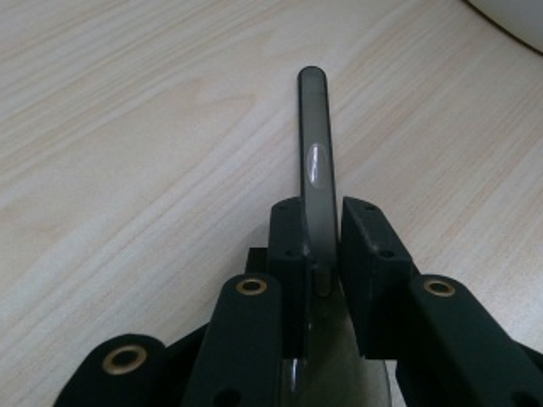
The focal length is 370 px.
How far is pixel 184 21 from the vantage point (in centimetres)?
16.1

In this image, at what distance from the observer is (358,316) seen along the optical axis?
0.077 meters

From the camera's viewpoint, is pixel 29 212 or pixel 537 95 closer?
pixel 29 212

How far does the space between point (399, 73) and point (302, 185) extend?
7.9cm

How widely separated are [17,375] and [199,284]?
0.052 metres

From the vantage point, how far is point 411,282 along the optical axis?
0.231 ft

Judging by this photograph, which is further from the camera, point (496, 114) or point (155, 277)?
point (496, 114)

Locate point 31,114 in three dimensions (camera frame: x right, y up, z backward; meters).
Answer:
(-0.088, 0.033, -0.139)

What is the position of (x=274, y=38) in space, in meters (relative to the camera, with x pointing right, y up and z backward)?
(0.001, 0.070, -0.156)

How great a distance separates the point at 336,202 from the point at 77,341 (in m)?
0.081

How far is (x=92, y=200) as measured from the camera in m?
0.123

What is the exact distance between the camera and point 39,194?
0.407 feet

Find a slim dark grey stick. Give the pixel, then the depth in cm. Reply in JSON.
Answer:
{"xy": [316, 143], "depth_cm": 12.0}

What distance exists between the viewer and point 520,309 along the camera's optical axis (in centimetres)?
10.5

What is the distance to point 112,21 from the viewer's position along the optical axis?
6.35 inches

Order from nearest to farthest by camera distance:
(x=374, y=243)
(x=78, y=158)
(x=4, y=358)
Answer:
(x=374, y=243) < (x=4, y=358) < (x=78, y=158)

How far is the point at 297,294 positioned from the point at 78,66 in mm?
133

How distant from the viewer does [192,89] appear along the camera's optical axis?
14.4 cm
